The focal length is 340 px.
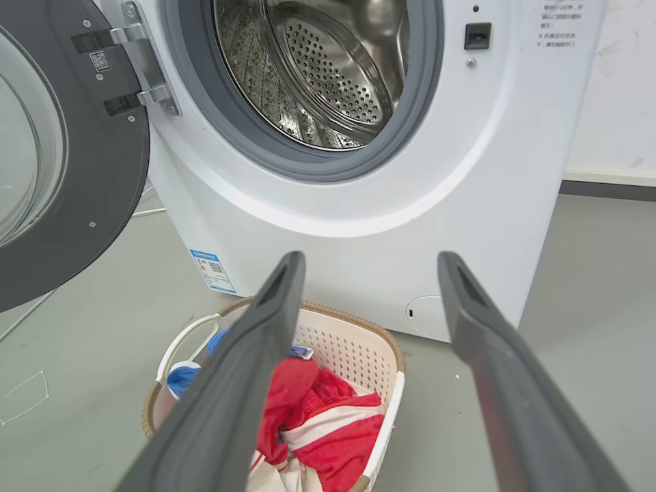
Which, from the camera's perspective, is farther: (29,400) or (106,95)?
(29,400)

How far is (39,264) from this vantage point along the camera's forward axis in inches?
18.48

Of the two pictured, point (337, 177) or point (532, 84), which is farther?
point (337, 177)

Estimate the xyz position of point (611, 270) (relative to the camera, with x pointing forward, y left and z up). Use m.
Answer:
(0.651, -0.601, -0.053)

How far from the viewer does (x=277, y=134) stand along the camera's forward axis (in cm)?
51.5

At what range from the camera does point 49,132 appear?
41.3cm

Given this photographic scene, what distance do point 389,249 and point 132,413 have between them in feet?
1.708

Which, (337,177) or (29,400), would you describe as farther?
(29,400)

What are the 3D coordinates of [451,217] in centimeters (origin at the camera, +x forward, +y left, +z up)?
(40.1, -15.0, 3.5)

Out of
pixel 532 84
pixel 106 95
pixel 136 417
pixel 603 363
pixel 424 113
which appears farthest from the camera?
pixel 136 417

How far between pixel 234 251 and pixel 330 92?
0.419 meters

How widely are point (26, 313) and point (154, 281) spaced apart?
0.307 m

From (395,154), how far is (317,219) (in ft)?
0.538

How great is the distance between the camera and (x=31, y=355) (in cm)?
76.4

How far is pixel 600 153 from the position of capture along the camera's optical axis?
781mm

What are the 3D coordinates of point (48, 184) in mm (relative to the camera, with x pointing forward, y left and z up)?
(436, 336, 74)

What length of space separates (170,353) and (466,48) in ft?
1.643

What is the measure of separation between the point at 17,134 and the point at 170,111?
6.95 inches

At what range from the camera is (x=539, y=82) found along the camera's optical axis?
0.276 metres

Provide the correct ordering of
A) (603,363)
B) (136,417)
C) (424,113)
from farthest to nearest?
(136,417), (603,363), (424,113)

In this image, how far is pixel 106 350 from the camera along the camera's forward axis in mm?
735

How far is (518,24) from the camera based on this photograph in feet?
0.859

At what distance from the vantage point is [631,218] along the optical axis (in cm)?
75.9
